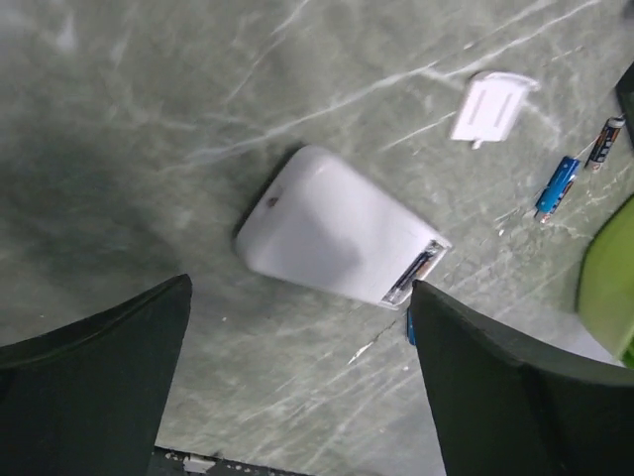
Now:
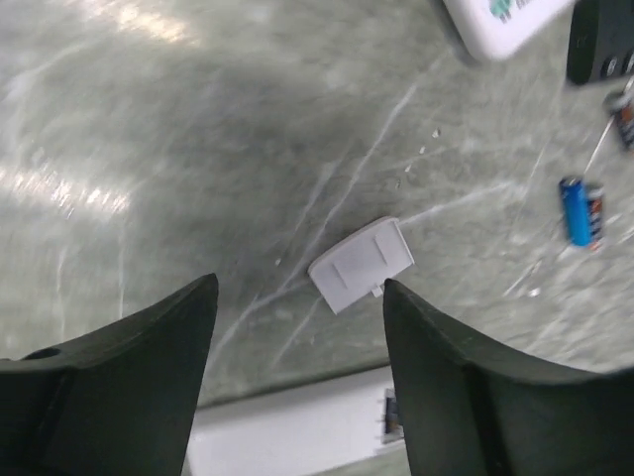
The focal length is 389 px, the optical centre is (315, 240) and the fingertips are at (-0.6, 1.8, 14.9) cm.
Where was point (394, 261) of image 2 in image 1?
[498, 128]
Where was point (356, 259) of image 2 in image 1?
[493, 102]
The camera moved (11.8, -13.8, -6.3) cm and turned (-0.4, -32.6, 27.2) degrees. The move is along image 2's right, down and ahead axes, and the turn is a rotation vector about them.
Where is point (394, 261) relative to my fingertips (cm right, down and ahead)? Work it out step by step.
Match in image 1: (498, 128)
Lens distortion: small
Without the rotation = (498, 128) rotated by (0.4, 32.6, -27.2) degrees = (767, -124)
Shift in y = -124 - 261 = -385 px
Pixels from centre = -124 - 240 = -364 px
Depth = (focal length · move down - pixels from centre · move ahead) / shift = (389 · (-13.8) - (-364) · (-6.3)) / (-385) = (-5368.2 - 2293.2) / (-385) = -7661.4 / (-385) = 19.9 cm
Right of the camera = (x - centre x) · depth / focal length = (394 - 315) · 19.9 / 389 = 4.0 cm
Down from the camera = (y - centre y) · depth / focal length = (261 - 240) · 19.9 / 389 = 1.1 cm
From the fingertips = (right, down, depth) - fingertips = (4.0, 1.1, 19.9) - (-0.6, 1.8, 14.9) = (4.6, -0.7, 5.0) cm
Between the fingers? no
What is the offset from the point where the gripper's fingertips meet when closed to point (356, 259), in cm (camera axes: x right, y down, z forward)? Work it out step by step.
Match in image 1: (493, 102)
Lens distortion: small
Without the rotation = (493, 102) rotated by (0.4, 32.6, -27.2) degrees = (733, -148)
Shift in y = -148 - 259 = -407 px
Pixels from centre = -148 - 240 = -388 px
Depth = (focal length · move down - pixels from centre · move ahead) / shift = (389 · (-13.8) - (-388) · (-6.3)) / (-407) = (-5368.2 - 2444.4) / (-407) = -7812.6 / (-407) = 19.2 cm
Right of the camera = (x - centre x) · depth / focal length = (356 - 315) · 19.2 / 389 = 2.0 cm
Down from the camera = (y - centre y) · depth / focal length = (259 - 240) · 19.2 / 389 = 0.9 cm
From the fingertips = (right, down, depth) - fingertips = (2.0, 0.9, 19.2) - (-0.6, 1.8, 14.9) = (2.6, -0.9, 4.3) cm
Between the fingers? no
